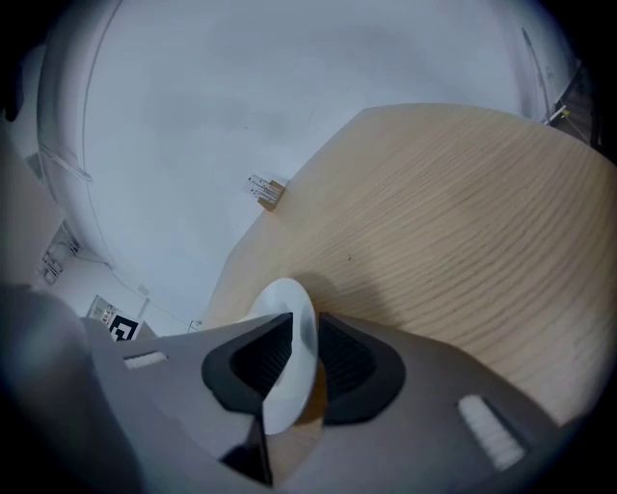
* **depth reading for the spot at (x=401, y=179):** 12.4 cm
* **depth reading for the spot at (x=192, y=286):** 119.6 cm
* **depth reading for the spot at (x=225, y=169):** 49.0 cm
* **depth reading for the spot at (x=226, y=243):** 76.8 cm
